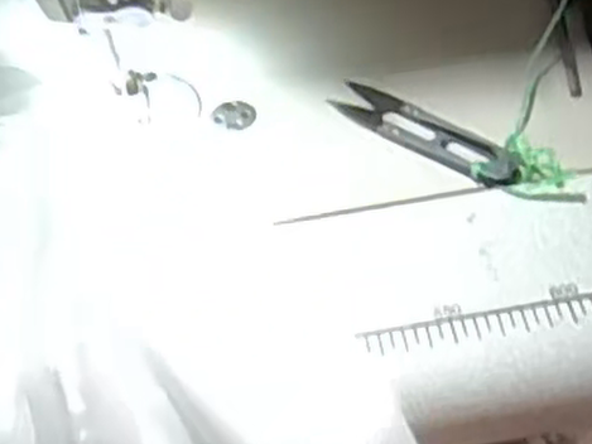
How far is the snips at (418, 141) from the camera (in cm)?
42.4
